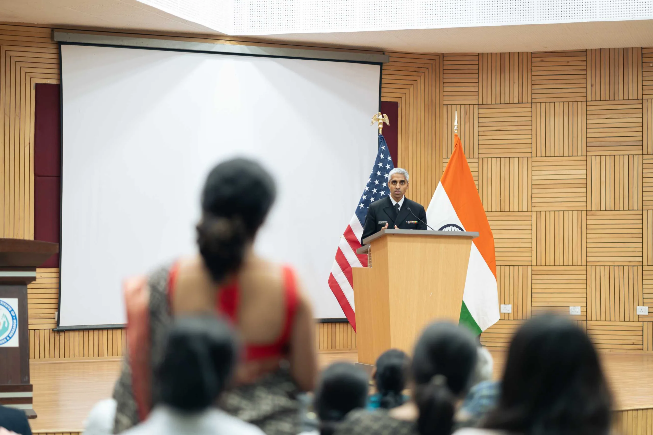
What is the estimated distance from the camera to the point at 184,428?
2291 millimetres

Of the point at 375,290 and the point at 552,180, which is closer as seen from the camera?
the point at 375,290

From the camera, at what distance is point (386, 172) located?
42.8 feet

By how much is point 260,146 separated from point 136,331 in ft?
38.2

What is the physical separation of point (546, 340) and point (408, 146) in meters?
13.2

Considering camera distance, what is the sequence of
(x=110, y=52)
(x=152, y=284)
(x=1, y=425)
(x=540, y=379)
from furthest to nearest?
1. (x=110, y=52)
2. (x=1, y=425)
3. (x=152, y=284)
4. (x=540, y=379)

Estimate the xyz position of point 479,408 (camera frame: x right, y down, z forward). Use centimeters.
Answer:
(38, 48, 344)

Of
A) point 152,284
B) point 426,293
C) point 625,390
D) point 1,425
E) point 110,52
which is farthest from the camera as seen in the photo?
point 110,52

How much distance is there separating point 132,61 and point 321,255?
9.25 feet

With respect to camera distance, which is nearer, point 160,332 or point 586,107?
point 160,332

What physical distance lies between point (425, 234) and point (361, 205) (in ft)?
15.1

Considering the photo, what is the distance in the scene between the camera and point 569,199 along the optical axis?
1516cm

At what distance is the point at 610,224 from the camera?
15023 millimetres

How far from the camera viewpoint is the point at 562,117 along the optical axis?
15.2 metres

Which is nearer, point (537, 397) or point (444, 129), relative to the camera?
point (537, 397)

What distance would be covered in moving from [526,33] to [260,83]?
282 cm

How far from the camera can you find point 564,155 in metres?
15.2

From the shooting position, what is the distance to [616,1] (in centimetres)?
1334

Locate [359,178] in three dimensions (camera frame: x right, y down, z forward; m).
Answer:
(0.36, -0.42, 14.86)

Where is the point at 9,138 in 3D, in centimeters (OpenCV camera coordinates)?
(-309, -77, 1343)

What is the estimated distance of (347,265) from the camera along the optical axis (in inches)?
501

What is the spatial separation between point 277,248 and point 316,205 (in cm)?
66

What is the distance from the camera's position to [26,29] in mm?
13492
